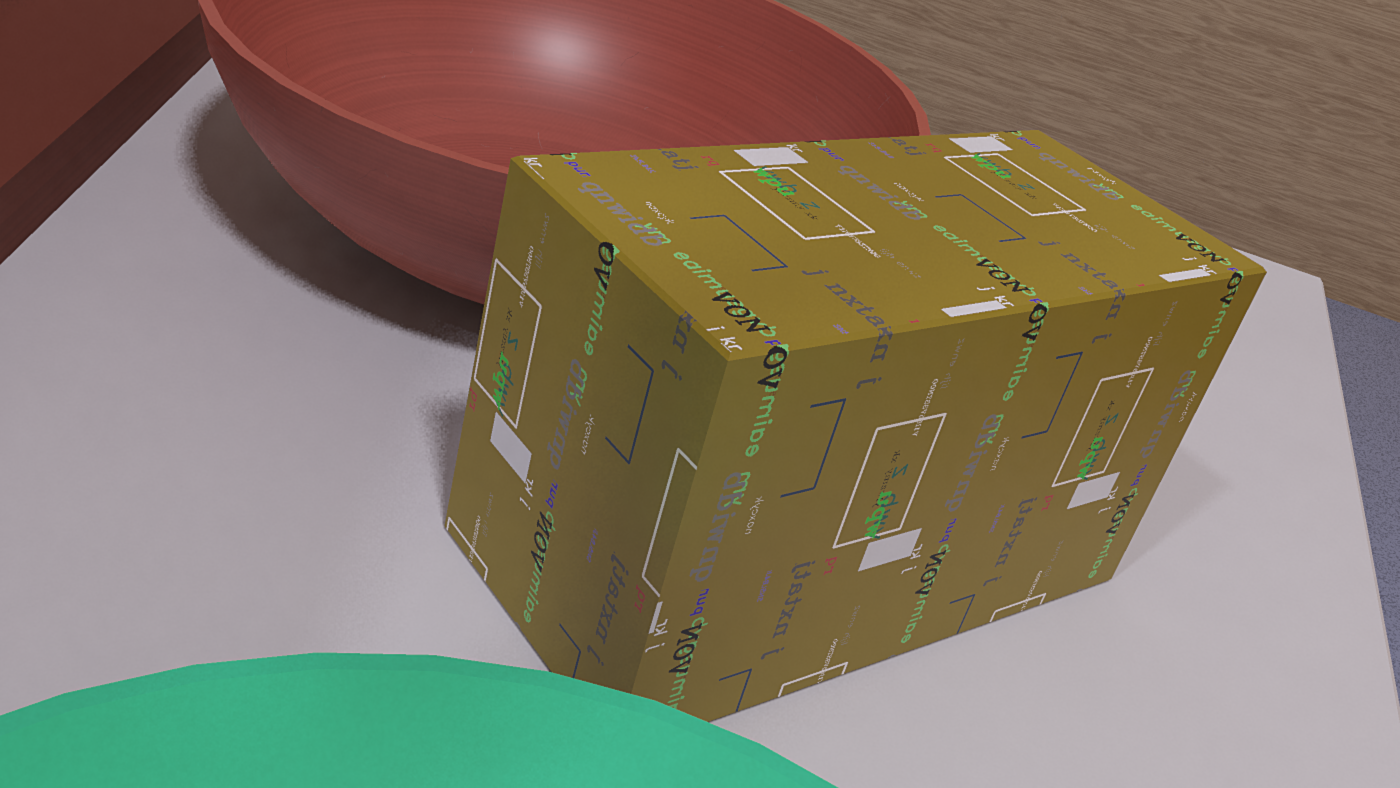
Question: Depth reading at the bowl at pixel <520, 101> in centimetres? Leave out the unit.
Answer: 41.1

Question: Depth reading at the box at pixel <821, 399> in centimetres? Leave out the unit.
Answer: 20.3

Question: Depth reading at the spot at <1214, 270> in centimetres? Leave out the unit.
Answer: 25.3

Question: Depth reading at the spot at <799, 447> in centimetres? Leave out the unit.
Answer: 20.7

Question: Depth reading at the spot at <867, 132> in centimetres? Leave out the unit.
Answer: 37.5

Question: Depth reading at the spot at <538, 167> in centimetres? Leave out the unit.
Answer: 22.1

